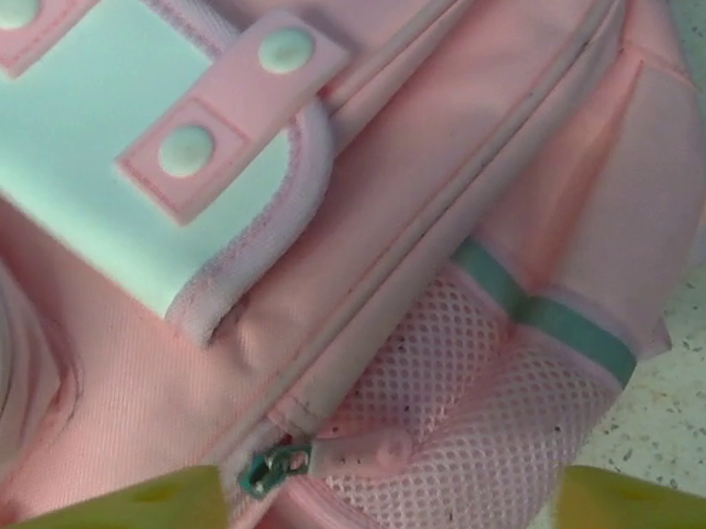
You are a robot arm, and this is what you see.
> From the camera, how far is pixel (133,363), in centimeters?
Looks like 12.6 centimeters.
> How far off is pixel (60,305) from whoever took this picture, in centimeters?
I'd estimate 13.0 centimeters.
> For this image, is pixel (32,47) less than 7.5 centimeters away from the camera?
No
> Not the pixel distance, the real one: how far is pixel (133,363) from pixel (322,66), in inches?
It comes to 3.1 inches.
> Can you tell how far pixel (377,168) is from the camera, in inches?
Looks like 5.3 inches.
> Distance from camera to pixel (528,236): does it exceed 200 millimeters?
No
